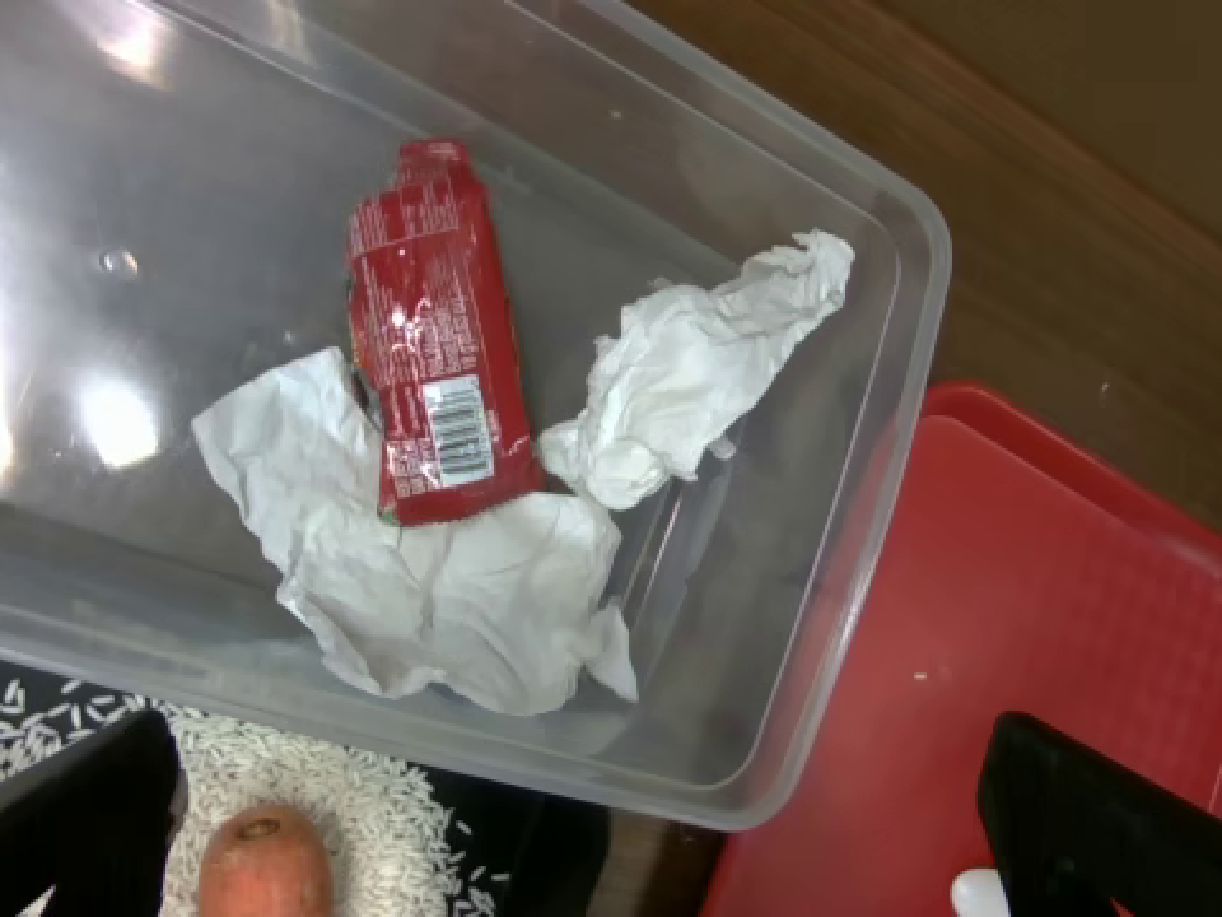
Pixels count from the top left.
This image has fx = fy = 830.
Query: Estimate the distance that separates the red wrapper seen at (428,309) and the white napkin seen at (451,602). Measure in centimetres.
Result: 9.1 centimetres
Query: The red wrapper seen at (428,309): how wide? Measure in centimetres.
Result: 4.8 centimetres
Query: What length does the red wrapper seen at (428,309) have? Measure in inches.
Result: 4.5 inches
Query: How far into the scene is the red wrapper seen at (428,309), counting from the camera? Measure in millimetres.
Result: 249 millimetres
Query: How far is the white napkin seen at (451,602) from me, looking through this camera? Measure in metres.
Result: 0.260 metres
